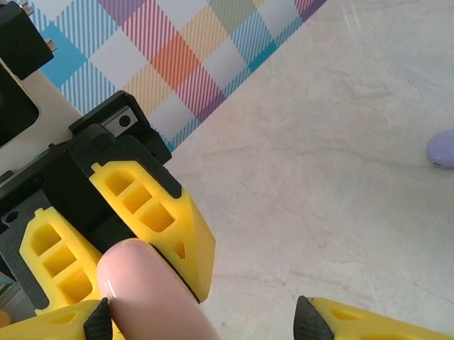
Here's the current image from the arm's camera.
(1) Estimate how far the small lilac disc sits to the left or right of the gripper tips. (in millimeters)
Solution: 295 millimeters to the right
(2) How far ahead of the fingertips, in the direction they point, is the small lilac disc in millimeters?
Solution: 312 millimeters
